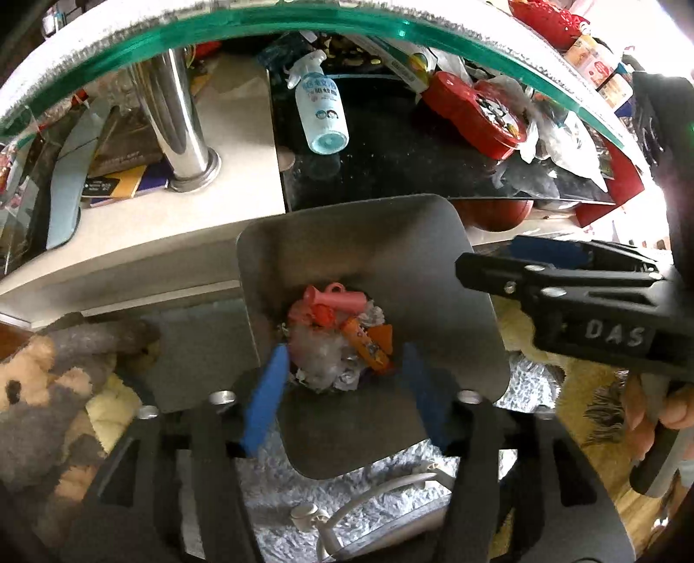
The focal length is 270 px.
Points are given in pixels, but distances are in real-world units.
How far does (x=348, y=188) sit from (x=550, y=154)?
0.348 m

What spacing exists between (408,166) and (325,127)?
9.7cm

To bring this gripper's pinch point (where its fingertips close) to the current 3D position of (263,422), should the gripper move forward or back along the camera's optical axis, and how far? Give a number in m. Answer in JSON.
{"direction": "back", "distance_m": 0.051}

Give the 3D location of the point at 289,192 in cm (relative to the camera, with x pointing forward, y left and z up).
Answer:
(21.4, 4.9, 7.3)

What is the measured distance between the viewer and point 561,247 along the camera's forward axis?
5.05 inches

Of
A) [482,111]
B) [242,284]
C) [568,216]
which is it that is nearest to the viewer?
[242,284]

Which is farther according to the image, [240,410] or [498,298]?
[498,298]

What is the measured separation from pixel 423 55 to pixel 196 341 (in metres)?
0.514

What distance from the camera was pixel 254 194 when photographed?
0.654 feet

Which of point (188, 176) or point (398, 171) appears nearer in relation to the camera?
point (188, 176)

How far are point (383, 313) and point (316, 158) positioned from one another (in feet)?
0.813

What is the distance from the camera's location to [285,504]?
30.2 centimetres

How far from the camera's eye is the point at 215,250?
0.218 meters

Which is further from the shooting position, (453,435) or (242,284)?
(242,284)

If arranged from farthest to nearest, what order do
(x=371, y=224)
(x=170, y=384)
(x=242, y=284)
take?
(x=170, y=384), (x=371, y=224), (x=242, y=284)

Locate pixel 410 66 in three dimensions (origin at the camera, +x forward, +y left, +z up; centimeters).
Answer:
(25.9, -8.2, 27.7)

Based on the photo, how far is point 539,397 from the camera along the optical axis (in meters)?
0.454

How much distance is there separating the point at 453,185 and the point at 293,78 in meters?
0.219

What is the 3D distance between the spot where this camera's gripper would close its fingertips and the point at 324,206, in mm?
114

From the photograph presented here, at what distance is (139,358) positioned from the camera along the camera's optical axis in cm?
30.0

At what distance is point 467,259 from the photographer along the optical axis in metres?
0.123

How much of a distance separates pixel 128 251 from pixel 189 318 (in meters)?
0.200

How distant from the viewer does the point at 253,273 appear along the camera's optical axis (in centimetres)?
17.6

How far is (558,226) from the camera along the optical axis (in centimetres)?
55.6

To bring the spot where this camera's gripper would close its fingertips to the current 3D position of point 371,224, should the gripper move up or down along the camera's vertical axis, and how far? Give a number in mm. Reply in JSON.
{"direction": "up", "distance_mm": 77}

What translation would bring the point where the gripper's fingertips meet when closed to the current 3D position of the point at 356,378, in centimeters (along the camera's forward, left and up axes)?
(23.2, -1.3, -10.7)

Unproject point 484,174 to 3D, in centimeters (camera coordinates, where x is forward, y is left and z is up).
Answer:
(28.6, -17.2, 13.1)
